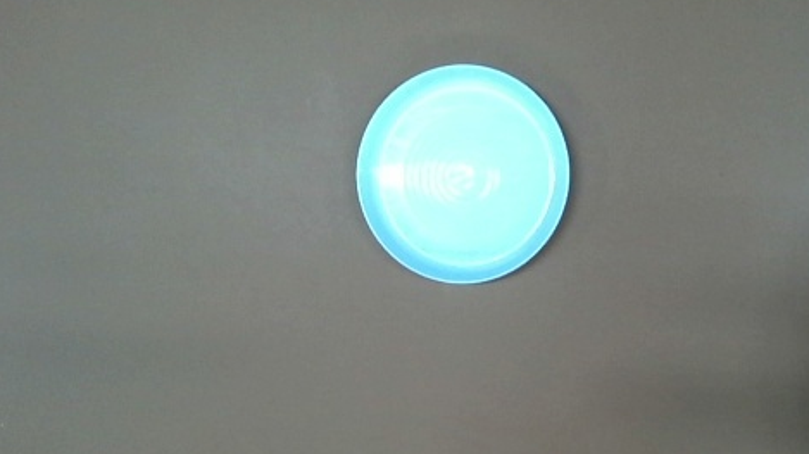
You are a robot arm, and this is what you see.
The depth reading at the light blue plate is 584 millimeters.
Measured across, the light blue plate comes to 184 millimeters.
